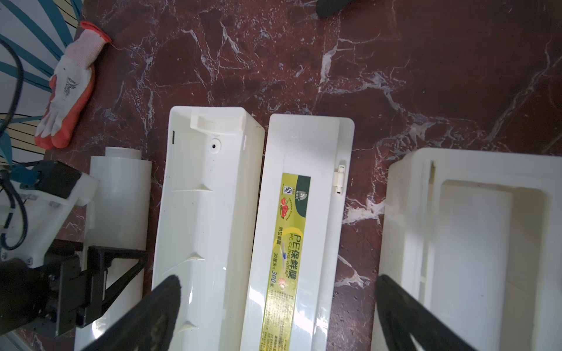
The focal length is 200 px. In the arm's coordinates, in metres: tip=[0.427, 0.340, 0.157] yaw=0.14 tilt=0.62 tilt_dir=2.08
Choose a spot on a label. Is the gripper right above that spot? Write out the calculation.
Label: pixel (284, 267)
Where the gripper would land: (304, 239)
Offset right in the image: about -0.021 m
Offset up in the image: about -0.027 m
Image right, in the arm's axes = (cos(yaw), sin(yaw)) = (cos(0.14), sin(0.14)) = (0.990, 0.140)
Image up, in the arm's axes = (-sin(yaw), cos(yaw)) = (-0.140, 0.990)
Move = offset right * image right + offset up * image up = -0.021 * (0.990, 0.140) + (-0.027) * (-0.140, 0.990) = (-0.017, -0.030) m
New position = tip + move = (0.427, 0.340) + (-0.017, -0.030) = (0.410, 0.310) m
Length of the move = sqrt((-0.017)^2 + (-0.030)^2) = 0.034 m
Lined up (within 0.02 m)? 0.034 >= 0.02, so no
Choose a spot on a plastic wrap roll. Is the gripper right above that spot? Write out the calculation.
Plastic wrap roll: pixel (118, 208)
Where the gripper would land: (304, 239)
Offset right in the image: about -0.231 m
Offset up in the image: about 0.024 m
Image right, in the arm's axes = (cos(yaw), sin(yaw)) = (cos(0.14), sin(0.14)) = (0.990, 0.140)
Image up, in the arm's axes = (-sin(yaw), cos(yaw)) = (-0.140, 0.990)
Move = offset right * image right + offset up * image up = -0.231 * (0.990, 0.140) + 0.024 * (-0.140, 0.990) = (-0.232, -0.009) m
New position = tip + move = (0.427, 0.340) + (-0.232, -0.009) = (0.195, 0.331) m
Length of the move = sqrt((-0.232)^2 + (-0.009)^2) = 0.232 m
Lined up (within 0.02 m)? 0.232 >= 0.02, so no
